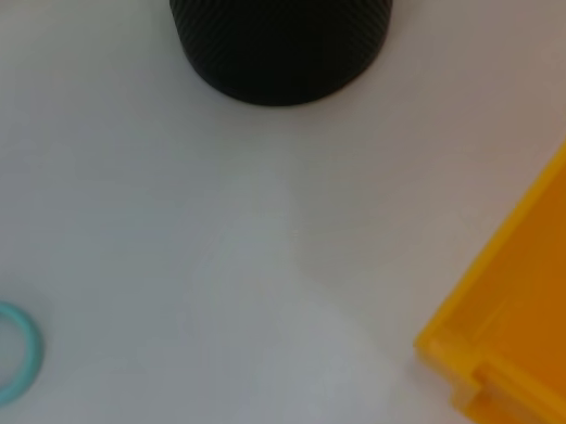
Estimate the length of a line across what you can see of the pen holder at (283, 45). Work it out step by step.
Physical span ~ 6.9 cm
Edges: (185, 53), (378, 53)
Span in the image = 378 - 185 = 193 px
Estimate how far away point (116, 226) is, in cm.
23.0
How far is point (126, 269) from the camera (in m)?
0.224
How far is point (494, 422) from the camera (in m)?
0.172
